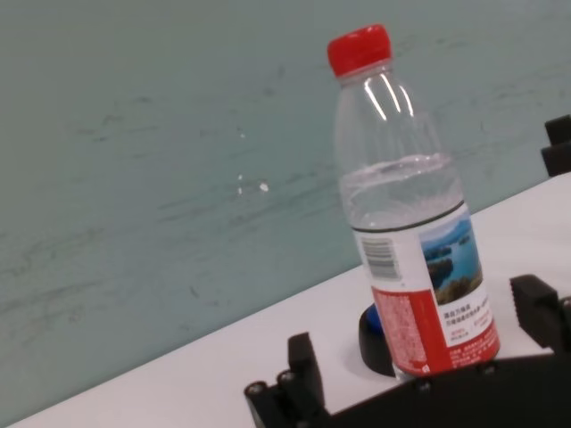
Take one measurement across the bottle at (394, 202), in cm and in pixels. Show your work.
Real size ≈ 6.3 cm
Edge pixels: (347, 217), (460, 183)
Size in the image = √((460 − 347)² + (217 − 183)²) = 118 px
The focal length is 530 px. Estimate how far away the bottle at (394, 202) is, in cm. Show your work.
Depth = focal length × real size / size in the image = 530 × 6.3 / 118 = 28.3 cm
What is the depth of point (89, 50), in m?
0.49
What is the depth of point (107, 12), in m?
0.49
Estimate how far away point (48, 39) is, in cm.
47.2
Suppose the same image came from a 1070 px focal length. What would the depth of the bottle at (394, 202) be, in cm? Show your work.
Depth = focal length × real size / size in the image = 1070 × 6.3 / 118 = 57.1 cm
